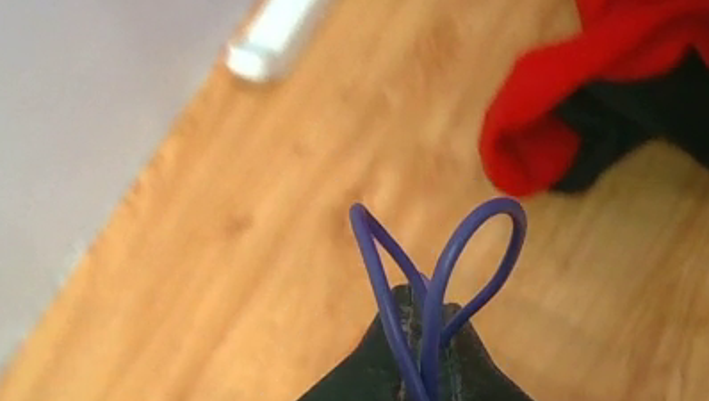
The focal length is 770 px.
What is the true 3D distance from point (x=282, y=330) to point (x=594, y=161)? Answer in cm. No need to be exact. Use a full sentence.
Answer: The actual distance between point (x=282, y=330) and point (x=594, y=161) is close to 19 cm.
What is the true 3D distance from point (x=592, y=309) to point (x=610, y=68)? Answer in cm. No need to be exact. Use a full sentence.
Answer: The actual distance between point (x=592, y=309) and point (x=610, y=68) is close to 12 cm.
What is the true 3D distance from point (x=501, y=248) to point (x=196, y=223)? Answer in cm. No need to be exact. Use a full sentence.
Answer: The actual distance between point (x=501, y=248) and point (x=196, y=223) is close to 19 cm.
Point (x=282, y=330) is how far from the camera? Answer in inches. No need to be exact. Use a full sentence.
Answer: Point (x=282, y=330) lies at roughly 17 in from the camera.
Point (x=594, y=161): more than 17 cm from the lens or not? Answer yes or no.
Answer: Yes.
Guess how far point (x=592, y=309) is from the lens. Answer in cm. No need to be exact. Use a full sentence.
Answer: Point (x=592, y=309) appears at a camera distance of 37 cm.
